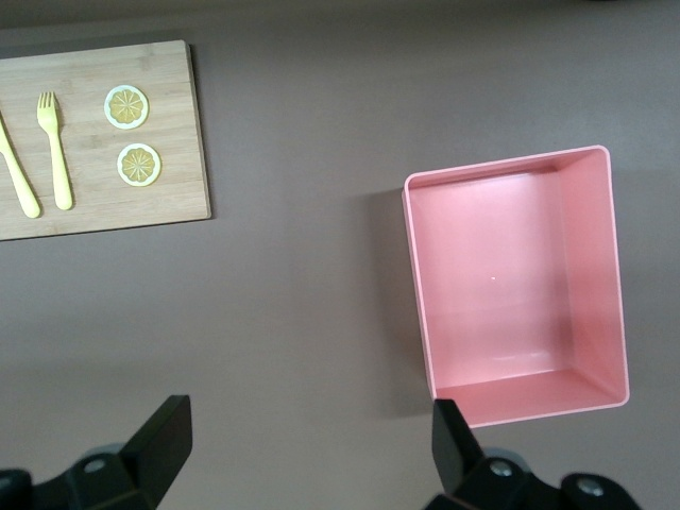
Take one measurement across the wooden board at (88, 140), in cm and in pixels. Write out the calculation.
Actual size ≈ 25.8 cm
Endpoints: (15, 148), (199, 129)
Size in pixels = √((199 - 15)² + (148 - 129)²) = 185 px
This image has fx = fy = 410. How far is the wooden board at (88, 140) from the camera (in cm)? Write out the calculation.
Depth = focal length × actual size / size in pixels = 410 × 25.8 / 185 = 57.2 cm
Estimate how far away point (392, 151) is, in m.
0.575
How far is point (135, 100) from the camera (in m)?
0.555
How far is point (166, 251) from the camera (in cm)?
59.1
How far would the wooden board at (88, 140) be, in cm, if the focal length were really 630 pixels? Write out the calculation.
Depth = focal length × actual size / size in pixels = 630 × 25.8 / 185 = 87.9 cm
